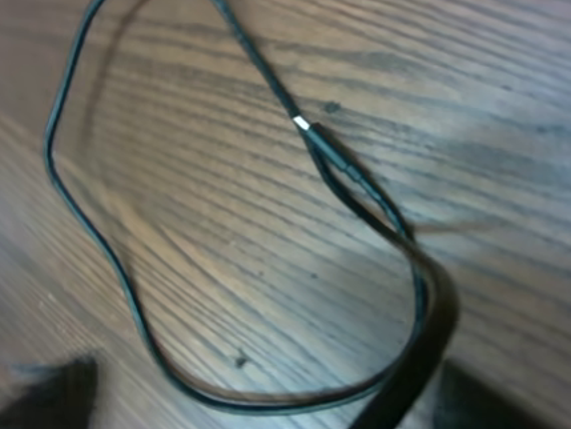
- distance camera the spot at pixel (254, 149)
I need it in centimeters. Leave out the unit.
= 20.3
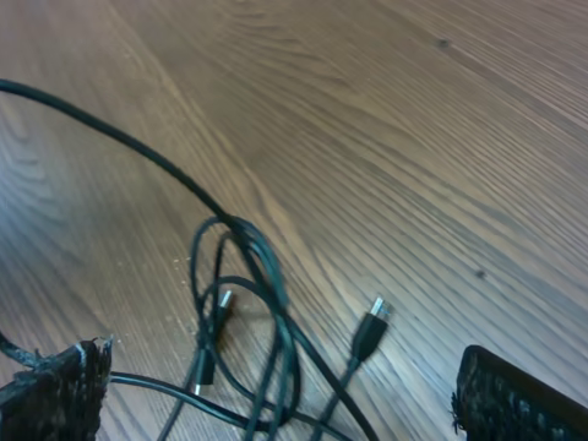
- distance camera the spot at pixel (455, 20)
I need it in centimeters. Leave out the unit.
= 36.9
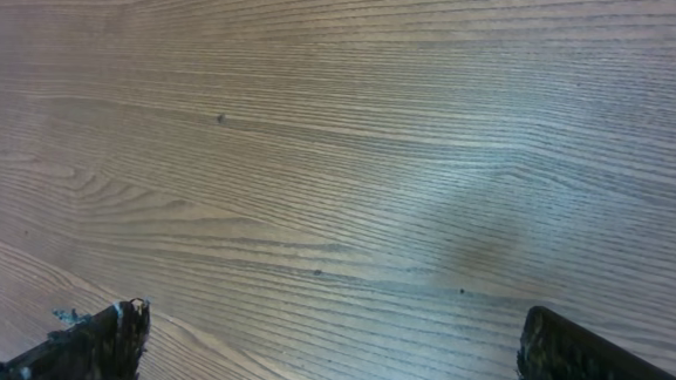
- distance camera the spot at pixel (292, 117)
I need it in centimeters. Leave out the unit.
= 35.0
